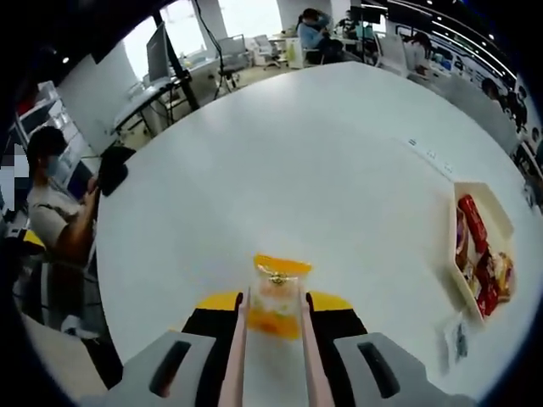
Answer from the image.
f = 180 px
Q: Which one's further back, the white table at (339, 160) or the point at (223, 248)?
A: the white table at (339, 160)
Q: what depth is the point at (293, 320) at
A: 137 mm
Q: Looking at this photo, what's the depth of the point at (248, 65)?
A: 1840 mm
Q: For the point at (354, 193) and the point at (253, 142), whose distance to the camera is larger?
A: the point at (253, 142)
Q: depth of the point at (282, 228)
A: 192 mm
Q: Guess how far the point at (199, 64) is from the lens.
A: 1333 mm
Q: what is distance between the white table at (339, 160) and the point at (354, 193)
A: 60 mm
